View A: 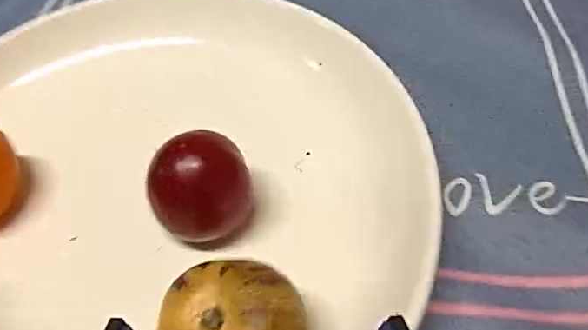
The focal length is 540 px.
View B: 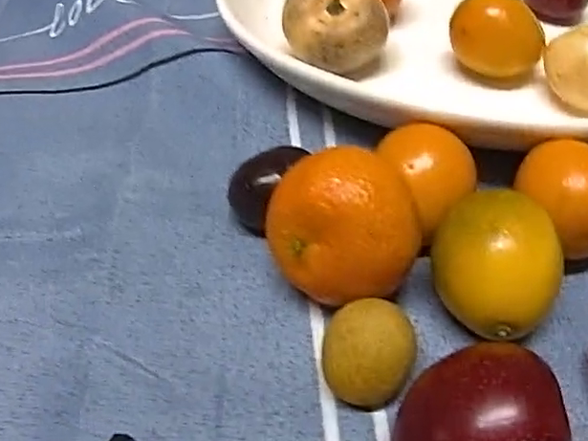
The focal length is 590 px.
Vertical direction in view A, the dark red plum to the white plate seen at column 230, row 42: up.
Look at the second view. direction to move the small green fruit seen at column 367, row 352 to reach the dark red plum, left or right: right
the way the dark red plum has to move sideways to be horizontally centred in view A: right.
